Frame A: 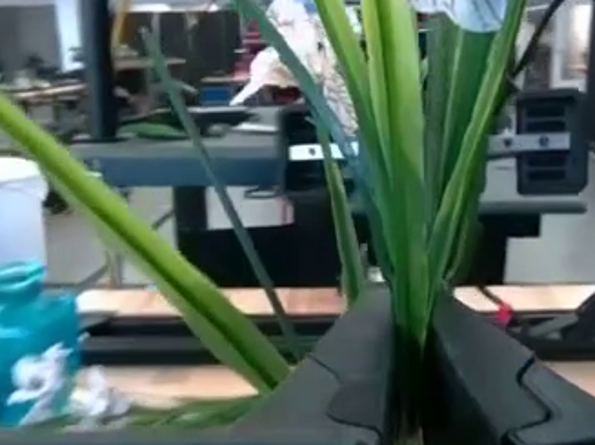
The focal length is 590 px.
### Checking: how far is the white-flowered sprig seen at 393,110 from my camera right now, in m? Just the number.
0.098

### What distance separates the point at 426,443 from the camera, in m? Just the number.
0.089

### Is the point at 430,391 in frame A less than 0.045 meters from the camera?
Nope

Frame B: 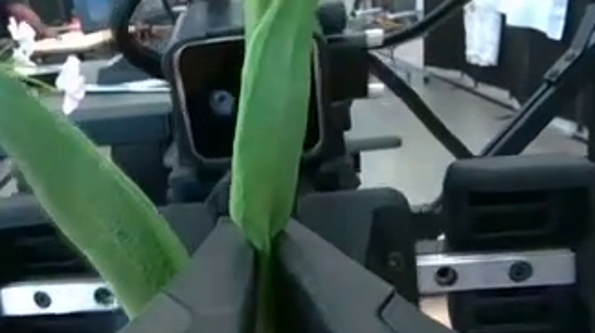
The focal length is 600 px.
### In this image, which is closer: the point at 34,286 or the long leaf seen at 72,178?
long leaf seen at 72,178

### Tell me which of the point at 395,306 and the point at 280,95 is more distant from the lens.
point at 280,95

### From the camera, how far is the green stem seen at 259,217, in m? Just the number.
0.098

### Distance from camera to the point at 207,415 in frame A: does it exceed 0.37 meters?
Yep

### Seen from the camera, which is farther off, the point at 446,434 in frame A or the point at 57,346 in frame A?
point at 57,346 in frame A

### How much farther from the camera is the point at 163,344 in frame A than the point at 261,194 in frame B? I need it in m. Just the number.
0.476

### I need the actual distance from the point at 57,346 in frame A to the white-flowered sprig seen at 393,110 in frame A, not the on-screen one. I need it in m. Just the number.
0.432

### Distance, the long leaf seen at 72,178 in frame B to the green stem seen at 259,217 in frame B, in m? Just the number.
0.033

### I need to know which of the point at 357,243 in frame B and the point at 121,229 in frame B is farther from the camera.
point at 357,243 in frame B

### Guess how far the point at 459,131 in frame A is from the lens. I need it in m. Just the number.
0.098

